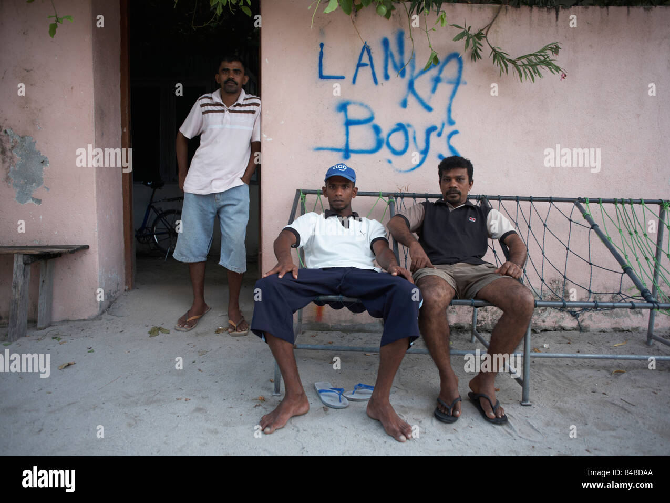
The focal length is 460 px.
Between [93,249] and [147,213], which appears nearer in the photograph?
[93,249]

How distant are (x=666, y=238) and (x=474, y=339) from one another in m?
1.70

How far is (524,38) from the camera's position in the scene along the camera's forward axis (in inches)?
135

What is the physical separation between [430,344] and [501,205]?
1662 mm

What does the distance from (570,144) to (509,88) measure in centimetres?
63

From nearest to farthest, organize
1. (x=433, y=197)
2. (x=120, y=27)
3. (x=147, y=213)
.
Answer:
(x=433, y=197), (x=120, y=27), (x=147, y=213)

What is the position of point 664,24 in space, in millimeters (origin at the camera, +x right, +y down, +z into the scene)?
(2449, -1681, 3429)

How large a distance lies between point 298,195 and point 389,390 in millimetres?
1557

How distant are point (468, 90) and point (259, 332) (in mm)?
2423

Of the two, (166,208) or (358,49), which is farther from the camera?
(166,208)

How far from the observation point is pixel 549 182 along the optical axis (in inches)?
138

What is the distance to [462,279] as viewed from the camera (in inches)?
104

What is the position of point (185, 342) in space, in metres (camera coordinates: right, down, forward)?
(-1.04, 0.64, 3.24)

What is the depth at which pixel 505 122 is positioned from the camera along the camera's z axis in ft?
11.4

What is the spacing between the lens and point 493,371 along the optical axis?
2.37m

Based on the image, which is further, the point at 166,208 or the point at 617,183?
the point at 166,208

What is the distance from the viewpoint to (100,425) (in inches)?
84.4

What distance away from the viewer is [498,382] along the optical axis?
8.96 ft

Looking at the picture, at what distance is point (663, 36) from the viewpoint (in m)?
3.44

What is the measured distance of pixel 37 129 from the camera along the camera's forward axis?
346cm

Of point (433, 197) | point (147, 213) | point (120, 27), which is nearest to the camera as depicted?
point (433, 197)

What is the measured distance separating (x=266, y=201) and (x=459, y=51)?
182 cm

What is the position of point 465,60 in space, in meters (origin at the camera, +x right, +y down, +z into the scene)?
(0.98, -1.42, 3.45)
